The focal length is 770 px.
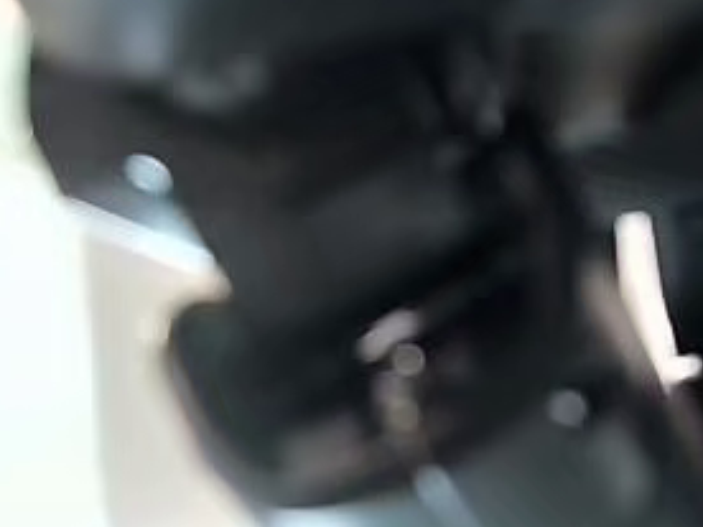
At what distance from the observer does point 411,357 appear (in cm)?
6.5

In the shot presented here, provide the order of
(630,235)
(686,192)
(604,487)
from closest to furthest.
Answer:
1. (604,487)
2. (686,192)
3. (630,235)

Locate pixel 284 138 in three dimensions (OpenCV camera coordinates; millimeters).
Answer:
(-5, -10, 67)

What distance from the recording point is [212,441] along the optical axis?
0.066m

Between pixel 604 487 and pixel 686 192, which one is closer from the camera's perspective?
pixel 604 487

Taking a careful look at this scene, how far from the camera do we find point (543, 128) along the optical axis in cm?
7.5

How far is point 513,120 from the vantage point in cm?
7.2

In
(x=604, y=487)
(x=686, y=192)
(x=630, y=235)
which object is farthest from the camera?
(x=630, y=235)

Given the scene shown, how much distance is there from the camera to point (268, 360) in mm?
66

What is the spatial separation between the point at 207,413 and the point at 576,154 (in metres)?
0.051

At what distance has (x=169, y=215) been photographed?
0.282 ft

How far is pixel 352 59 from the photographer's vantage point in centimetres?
6.9

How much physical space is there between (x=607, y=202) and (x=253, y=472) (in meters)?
0.053

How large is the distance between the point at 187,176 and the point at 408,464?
3.1 cm

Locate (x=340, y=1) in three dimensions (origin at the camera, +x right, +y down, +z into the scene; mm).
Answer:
(0, -20, 64)

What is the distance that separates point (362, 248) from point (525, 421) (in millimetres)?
20

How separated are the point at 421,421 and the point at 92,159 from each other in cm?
4.8

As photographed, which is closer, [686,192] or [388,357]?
[388,357]

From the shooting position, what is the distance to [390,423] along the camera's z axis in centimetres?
6.2

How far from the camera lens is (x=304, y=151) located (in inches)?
2.60

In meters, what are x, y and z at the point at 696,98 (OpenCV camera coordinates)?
(0.036, -0.017, 0.078)
